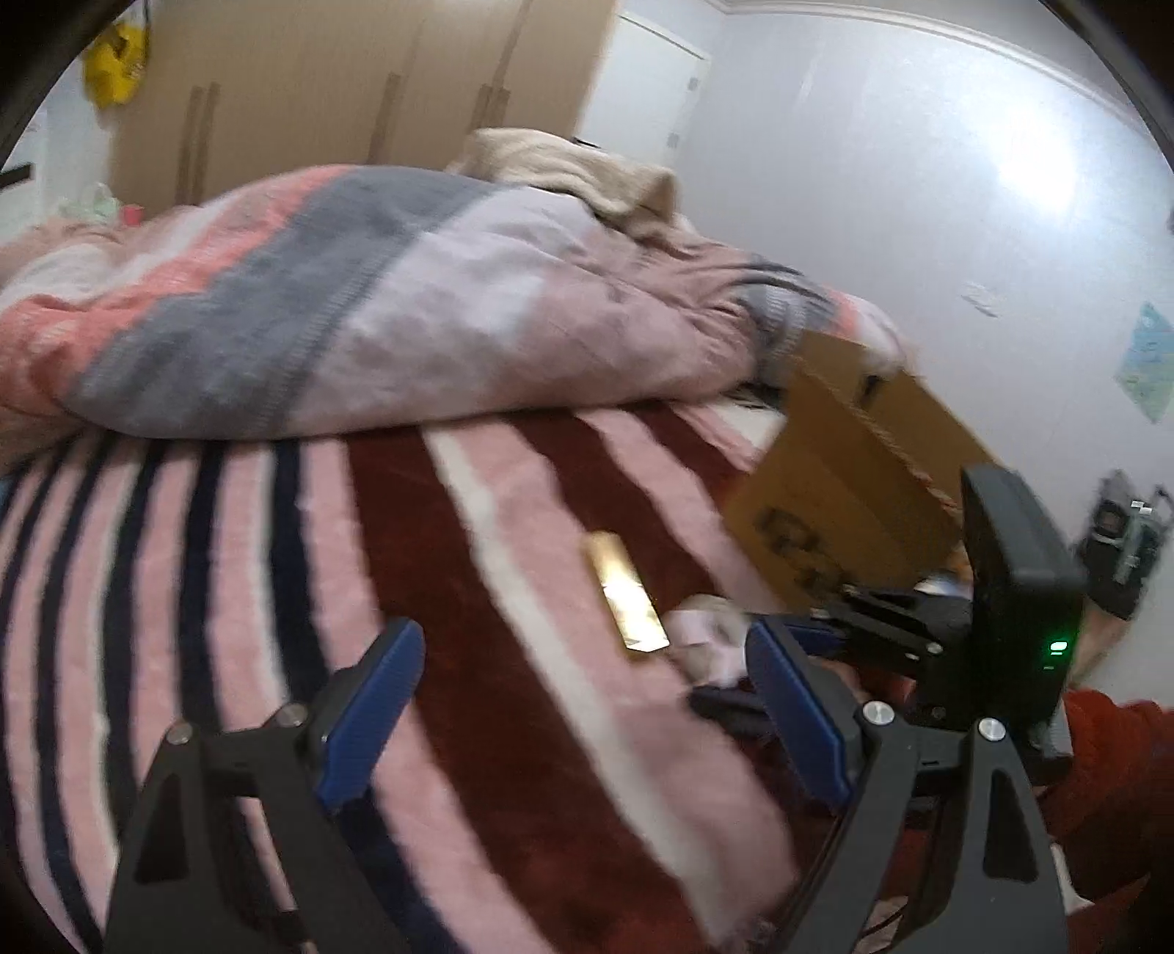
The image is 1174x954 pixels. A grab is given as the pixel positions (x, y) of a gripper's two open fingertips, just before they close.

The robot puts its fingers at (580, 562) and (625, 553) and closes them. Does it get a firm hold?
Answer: Yes

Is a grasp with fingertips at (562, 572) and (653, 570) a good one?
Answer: Yes

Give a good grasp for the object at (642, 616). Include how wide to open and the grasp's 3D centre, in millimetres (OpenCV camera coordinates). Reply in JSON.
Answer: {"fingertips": [[568, 586], [647, 561]], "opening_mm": 64, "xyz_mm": [16, 50, 292]}

